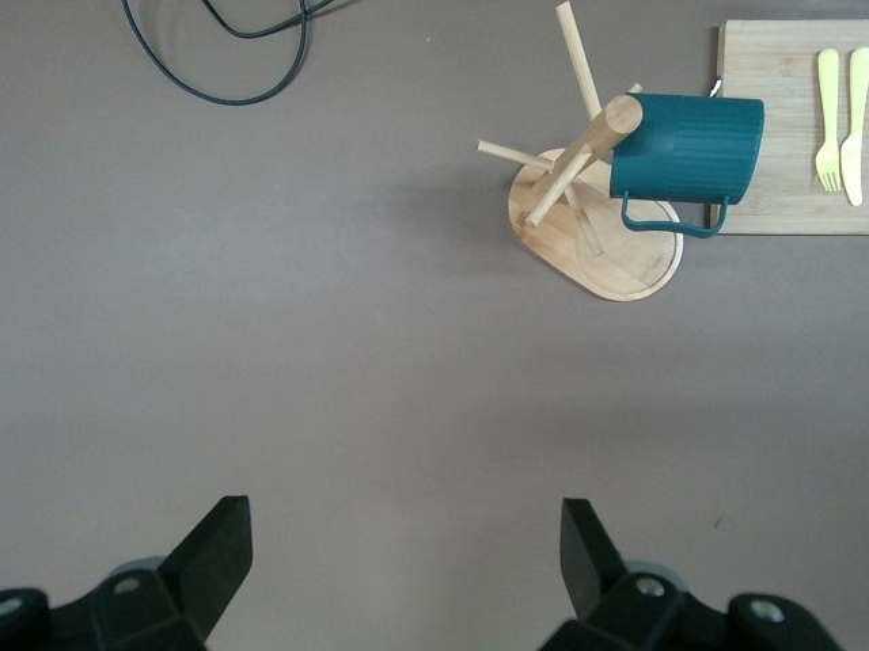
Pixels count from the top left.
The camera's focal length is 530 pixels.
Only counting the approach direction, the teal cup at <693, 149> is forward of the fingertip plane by 228 mm.
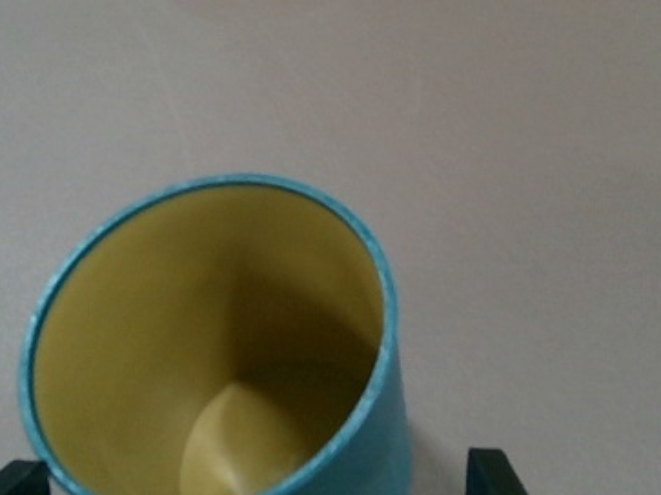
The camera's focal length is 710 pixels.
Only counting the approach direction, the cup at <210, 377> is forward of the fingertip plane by 70 mm.
